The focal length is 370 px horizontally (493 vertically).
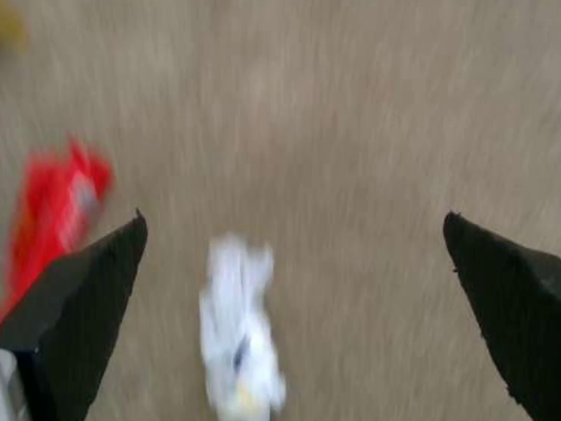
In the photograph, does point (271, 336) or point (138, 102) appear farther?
point (138, 102)

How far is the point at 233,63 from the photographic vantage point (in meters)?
0.48

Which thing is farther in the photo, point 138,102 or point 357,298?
point 138,102

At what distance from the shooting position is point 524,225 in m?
0.35

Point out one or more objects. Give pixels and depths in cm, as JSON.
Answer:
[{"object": "white paper", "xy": [240, 342], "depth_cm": 32.0}, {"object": "red packet", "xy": [53, 216], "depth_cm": 35.8}]

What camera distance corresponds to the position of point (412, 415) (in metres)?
0.32

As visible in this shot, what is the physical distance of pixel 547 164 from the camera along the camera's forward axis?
36.9cm

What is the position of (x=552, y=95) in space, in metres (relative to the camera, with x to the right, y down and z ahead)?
(0.281, -0.089, 0.391)

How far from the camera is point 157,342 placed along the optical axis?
15.07 inches

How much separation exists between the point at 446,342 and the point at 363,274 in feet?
0.28

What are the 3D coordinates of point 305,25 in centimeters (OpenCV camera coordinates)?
(3.0, -17.8, 47.7)

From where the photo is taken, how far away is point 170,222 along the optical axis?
42.2 cm

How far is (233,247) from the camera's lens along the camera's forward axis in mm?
400

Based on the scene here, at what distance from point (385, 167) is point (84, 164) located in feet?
1.07

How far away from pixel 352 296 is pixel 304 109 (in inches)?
6.94

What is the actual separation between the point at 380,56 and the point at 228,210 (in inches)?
8.87

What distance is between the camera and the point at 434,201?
377 millimetres
